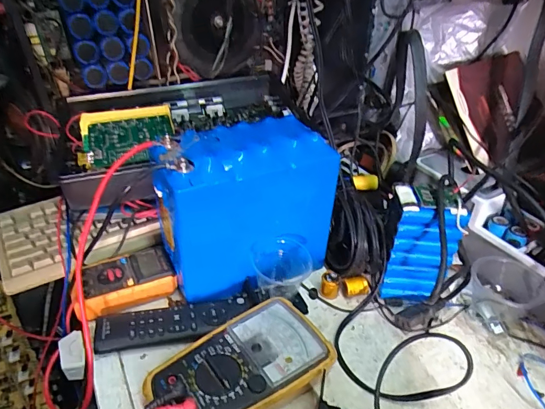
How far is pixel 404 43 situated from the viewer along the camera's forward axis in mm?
492

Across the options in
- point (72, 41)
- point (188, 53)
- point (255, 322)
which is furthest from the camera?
point (188, 53)

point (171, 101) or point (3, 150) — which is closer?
point (171, 101)

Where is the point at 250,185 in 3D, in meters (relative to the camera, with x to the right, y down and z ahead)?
(-0.022, -0.018, 0.394)

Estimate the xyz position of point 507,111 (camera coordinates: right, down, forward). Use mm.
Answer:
(307, -121, 554)

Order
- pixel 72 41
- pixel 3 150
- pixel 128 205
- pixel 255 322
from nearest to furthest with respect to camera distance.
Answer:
pixel 255 322 < pixel 128 205 < pixel 72 41 < pixel 3 150

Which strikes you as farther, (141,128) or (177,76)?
(177,76)

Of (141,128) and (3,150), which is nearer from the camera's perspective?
(141,128)

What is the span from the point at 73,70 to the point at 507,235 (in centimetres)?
67.1

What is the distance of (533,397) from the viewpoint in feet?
1.269

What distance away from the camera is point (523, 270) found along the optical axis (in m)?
0.455

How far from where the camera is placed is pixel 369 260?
482 millimetres

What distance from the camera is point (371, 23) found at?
60.2 cm

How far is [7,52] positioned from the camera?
0.616 meters

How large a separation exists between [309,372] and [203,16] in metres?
0.558

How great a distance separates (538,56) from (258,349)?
439 mm

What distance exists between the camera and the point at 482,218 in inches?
19.37

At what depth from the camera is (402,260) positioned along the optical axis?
45.2 centimetres

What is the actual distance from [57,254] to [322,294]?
325 mm

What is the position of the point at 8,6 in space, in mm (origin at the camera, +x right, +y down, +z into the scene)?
(-365, -274, 537)

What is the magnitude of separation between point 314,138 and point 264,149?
61 mm

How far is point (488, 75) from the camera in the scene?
1.776 ft

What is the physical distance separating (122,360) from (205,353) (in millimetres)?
97
